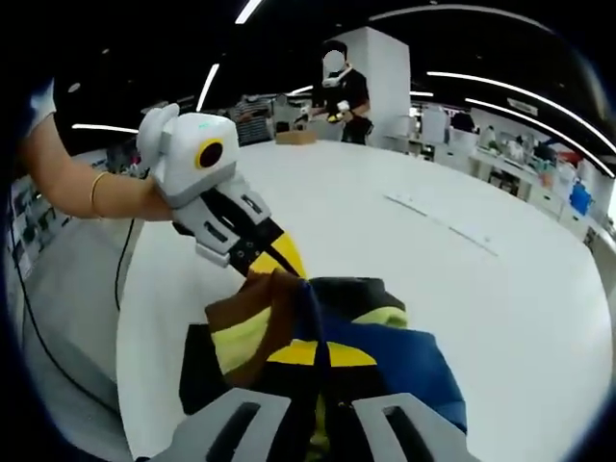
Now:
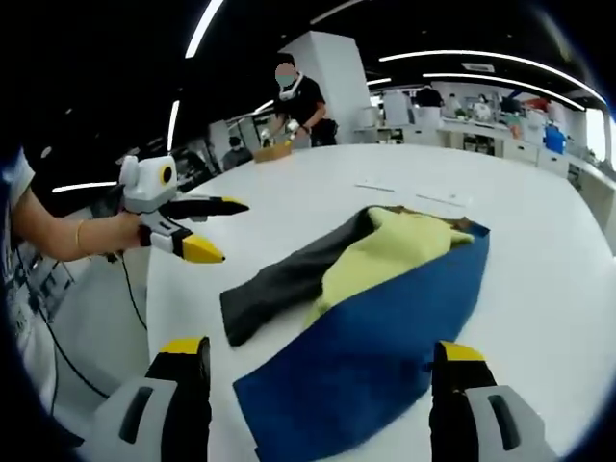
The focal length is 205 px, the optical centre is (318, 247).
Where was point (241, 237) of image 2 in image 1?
hidden
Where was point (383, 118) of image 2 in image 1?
[418, 132]
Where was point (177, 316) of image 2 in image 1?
[154, 304]
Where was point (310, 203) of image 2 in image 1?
[331, 205]
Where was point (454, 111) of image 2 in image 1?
[488, 142]
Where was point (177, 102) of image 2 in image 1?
[216, 65]
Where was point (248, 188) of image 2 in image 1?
[267, 170]
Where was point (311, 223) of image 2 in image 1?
[329, 231]
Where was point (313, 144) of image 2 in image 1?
[343, 139]
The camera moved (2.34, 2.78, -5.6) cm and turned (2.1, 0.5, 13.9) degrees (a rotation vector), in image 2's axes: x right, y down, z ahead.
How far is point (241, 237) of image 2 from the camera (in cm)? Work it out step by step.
In image 1: hidden, so can't triangulate
Depth ~ 42.1 cm
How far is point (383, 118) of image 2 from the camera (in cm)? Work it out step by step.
In image 1: (418, 132)
Lens distortion: too large to triangulate
Depth ~ 211.2 cm
